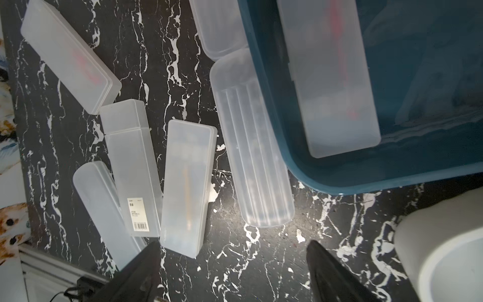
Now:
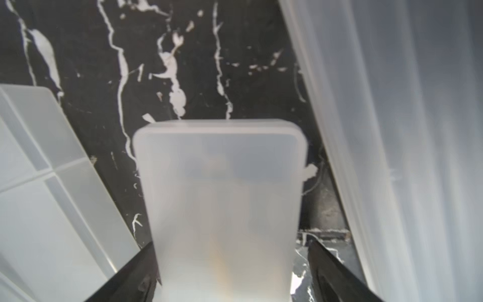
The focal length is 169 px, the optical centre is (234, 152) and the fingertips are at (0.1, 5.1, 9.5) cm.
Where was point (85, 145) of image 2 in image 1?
[149, 123]
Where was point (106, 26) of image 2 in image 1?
[168, 87]
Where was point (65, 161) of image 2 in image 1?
[143, 126]
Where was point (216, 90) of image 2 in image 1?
[197, 113]
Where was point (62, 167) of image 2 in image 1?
[142, 128]
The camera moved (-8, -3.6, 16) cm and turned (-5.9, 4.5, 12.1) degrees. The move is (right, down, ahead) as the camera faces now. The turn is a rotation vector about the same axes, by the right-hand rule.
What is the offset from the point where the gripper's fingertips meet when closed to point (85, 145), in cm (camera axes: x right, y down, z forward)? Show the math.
Same point in image 1: (149, 123)
Lens distortion: small
Corrected for the turn = (149, 123) rotated by (5.9, -4.5, -12.1) degrees = (124, 124)
Shift in x = 124 − 85 = 39 px
Pixels from centre = 124 − 234 = -110 px
Depth = (focal length × move right − pixels from centre × move ahead) / shift = (169 × (-8) − (-110) × 16) / 39 = (-1352 − (-1760)) / 39 = 408 / 39 = 10.5 cm
Right of the camera = (x − centre x) × depth / focal length = (85 − 234) × 10.5 / 169 = -9.3 cm
Down from the camera = (y − centre y) × depth / focal length = (145 − 152) × 10.5 / 169 = -0.4 cm
Offset = (right, down, depth) − fingertips = (-9.3, -0.4, 10.5) − (0.1, 5.1, 9.5) = (-9.4, -5.5, 1.0) cm
Between the fingers? no
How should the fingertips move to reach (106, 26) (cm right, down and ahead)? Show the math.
Same point in image 1: (168, 87)
Lens distortion: small, but non-square pixels can throw off triangulation
Depth by eye ≈ 8.3 cm
Right of the camera ≈ -6.2 cm
Down from the camera ≈ -5.8 cm
Offset = (right, down, depth) − fingertips = (-6.2, -5.8, 8.3) − (0.1, 5.1, 9.5) = (-6.3, -10.9, -1.2) cm
Between the fingers? no
